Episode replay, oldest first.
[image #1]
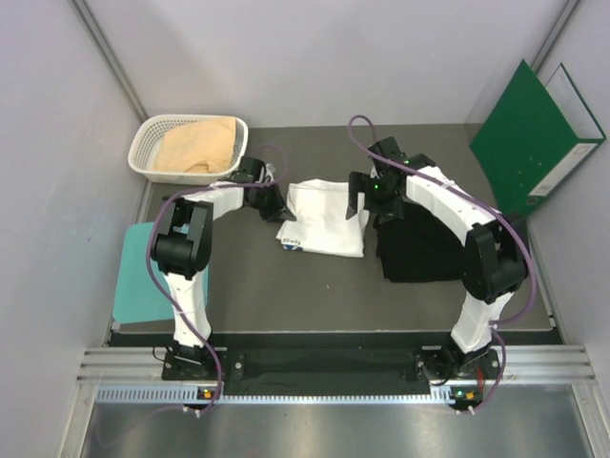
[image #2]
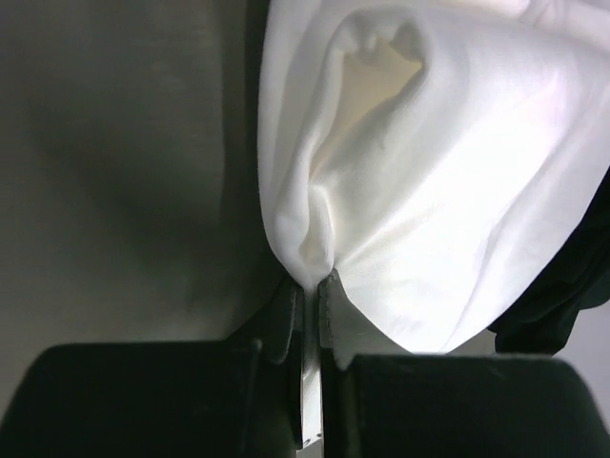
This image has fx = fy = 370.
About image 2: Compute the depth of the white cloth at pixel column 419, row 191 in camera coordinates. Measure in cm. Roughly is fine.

16 centimeters.

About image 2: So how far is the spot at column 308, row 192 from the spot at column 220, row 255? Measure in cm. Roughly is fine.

4 centimeters.

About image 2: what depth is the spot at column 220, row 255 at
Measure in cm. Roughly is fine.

13 centimeters.

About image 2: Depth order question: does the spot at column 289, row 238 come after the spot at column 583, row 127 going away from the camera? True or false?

False.

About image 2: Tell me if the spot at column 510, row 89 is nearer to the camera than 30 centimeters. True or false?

True.

